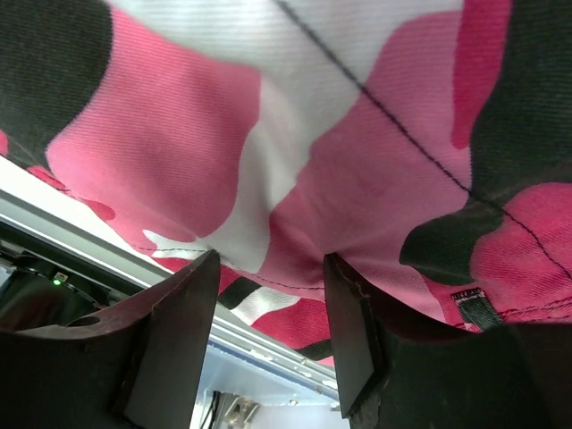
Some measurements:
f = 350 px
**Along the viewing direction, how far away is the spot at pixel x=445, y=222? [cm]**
10.9 centimeters.

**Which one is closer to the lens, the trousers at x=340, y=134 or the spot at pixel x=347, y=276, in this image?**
The trousers at x=340, y=134.

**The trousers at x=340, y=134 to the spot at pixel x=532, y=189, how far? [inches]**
2.1 inches.

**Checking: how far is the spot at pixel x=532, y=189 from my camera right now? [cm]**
9.1 centimeters.

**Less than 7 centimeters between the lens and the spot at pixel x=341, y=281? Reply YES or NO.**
NO.

